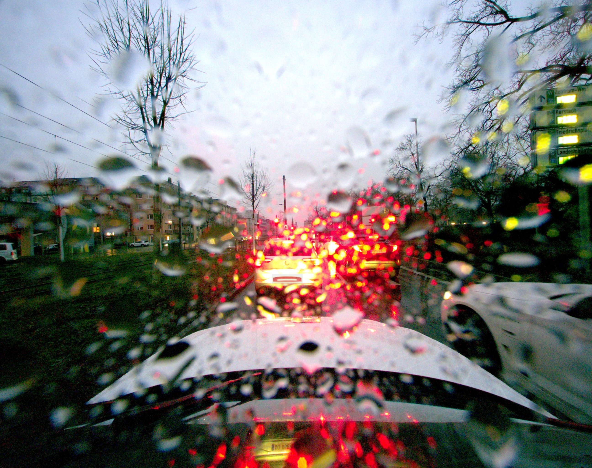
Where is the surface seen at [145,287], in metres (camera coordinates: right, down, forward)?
(-4.56, 1.59, 6.53)

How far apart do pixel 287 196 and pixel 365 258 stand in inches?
997

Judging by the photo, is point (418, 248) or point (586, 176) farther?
point (586, 176)

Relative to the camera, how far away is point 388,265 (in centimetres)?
718

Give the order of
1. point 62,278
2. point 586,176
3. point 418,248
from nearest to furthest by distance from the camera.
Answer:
point 62,278 → point 418,248 → point 586,176

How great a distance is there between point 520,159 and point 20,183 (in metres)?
56.8

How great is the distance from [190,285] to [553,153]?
11.0 meters

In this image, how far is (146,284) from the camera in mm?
6754

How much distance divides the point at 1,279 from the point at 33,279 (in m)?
1.78

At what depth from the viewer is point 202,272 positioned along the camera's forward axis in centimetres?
880

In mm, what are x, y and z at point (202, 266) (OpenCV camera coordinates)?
(-4683, 1588, 10622)

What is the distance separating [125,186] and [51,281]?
65846mm

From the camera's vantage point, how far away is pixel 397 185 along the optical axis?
14.5 metres

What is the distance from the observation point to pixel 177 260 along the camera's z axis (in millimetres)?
14600

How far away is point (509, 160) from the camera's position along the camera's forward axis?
22.4 feet

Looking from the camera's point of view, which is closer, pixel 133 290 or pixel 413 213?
pixel 133 290

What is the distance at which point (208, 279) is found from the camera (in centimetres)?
707

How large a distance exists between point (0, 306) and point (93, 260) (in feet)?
46.7

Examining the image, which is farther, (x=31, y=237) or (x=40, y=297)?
(x=31, y=237)

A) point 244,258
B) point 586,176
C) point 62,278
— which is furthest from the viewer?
point 586,176

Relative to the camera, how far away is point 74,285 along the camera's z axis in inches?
281

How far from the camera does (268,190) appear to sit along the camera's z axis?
15.2m

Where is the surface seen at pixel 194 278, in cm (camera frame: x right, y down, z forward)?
(-362, 154, 758)
